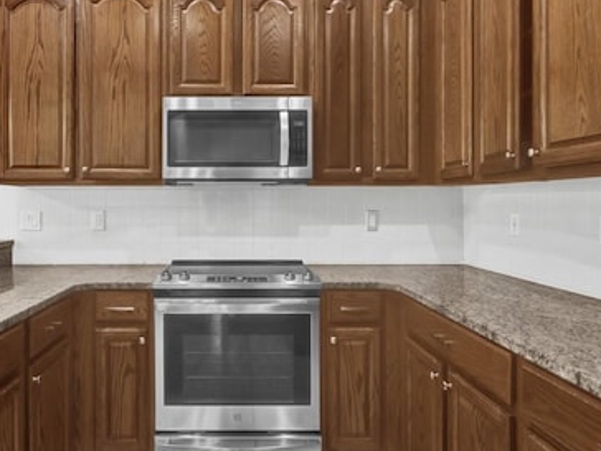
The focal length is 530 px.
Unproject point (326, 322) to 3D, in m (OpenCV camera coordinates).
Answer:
(0.11, 0.45, 2.54)

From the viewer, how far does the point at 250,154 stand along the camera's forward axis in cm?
265

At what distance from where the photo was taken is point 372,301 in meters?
2.58

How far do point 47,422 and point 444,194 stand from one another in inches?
93.8

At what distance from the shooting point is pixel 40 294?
6.51 ft

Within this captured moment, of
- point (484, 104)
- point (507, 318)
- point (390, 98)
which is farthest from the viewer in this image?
point (390, 98)

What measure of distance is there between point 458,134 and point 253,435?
5.46ft

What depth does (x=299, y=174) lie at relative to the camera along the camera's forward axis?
2675 mm

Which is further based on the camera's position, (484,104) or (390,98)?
(390,98)

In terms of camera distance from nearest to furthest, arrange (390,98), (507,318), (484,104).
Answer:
(507,318), (484,104), (390,98)

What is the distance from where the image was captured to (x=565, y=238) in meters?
2.29

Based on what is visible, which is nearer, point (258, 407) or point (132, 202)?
point (258, 407)

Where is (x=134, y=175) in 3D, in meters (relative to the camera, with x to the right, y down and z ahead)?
(-0.85, -0.25, 2.64)

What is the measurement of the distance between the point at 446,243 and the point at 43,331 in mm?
2239

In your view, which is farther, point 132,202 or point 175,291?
point 132,202

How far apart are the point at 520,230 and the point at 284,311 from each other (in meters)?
1.15

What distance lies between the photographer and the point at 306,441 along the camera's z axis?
2.49 m

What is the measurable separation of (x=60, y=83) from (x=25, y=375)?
150cm

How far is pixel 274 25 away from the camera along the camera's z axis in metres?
2.70

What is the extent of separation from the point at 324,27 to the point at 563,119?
1397mm

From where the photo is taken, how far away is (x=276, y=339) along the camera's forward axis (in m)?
2.48

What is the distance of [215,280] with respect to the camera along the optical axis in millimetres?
2466

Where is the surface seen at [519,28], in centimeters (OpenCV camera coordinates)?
(76, -70, 198)
